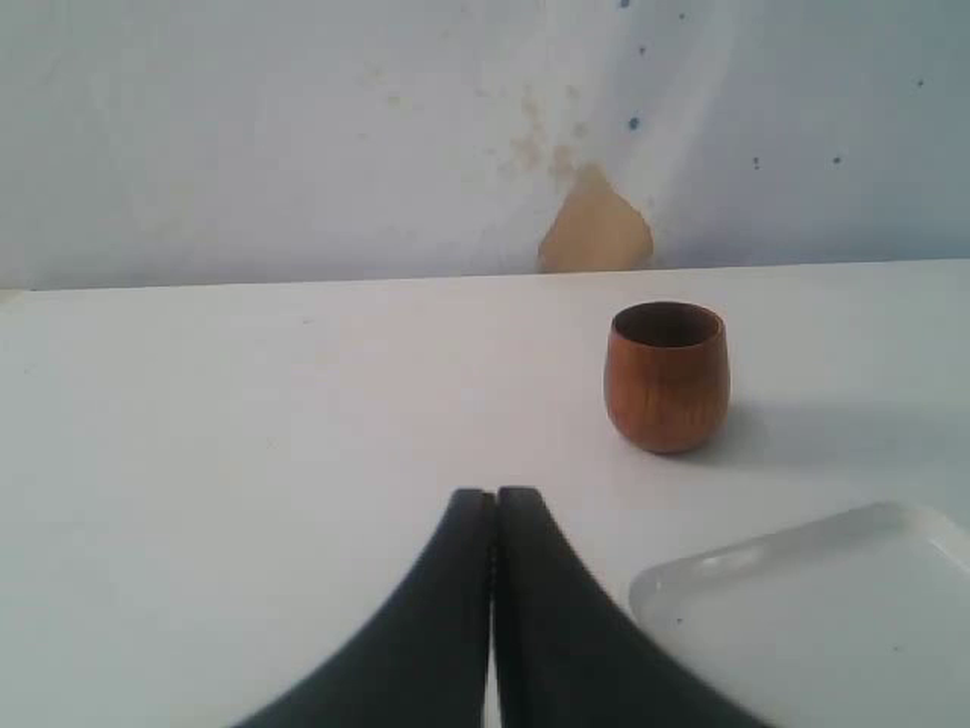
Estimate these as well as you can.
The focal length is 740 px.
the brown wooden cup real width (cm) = 7.0
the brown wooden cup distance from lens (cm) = 41.7
